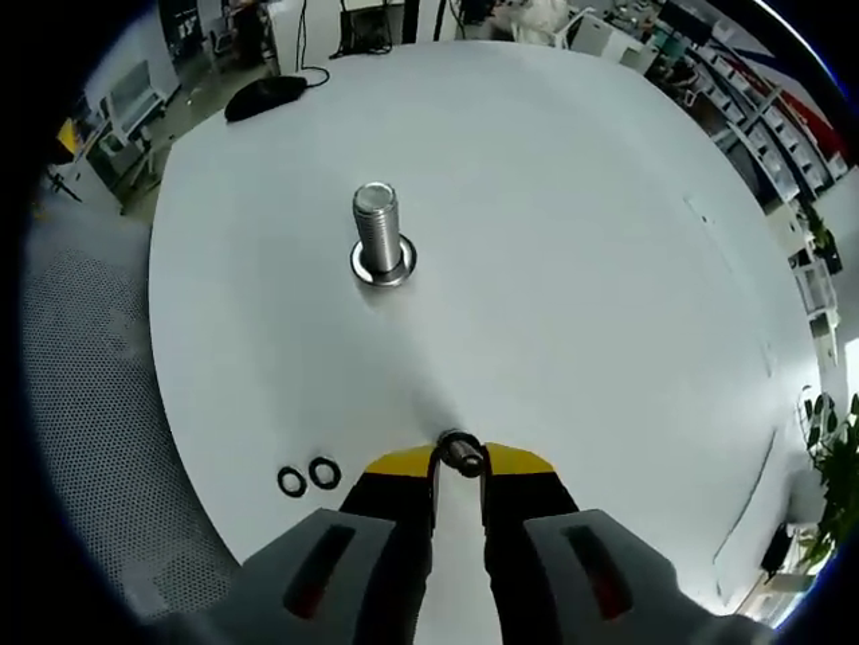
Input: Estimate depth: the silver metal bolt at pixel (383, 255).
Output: 13.5 centimeters
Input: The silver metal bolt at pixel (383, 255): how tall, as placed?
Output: 6.8 centimeters
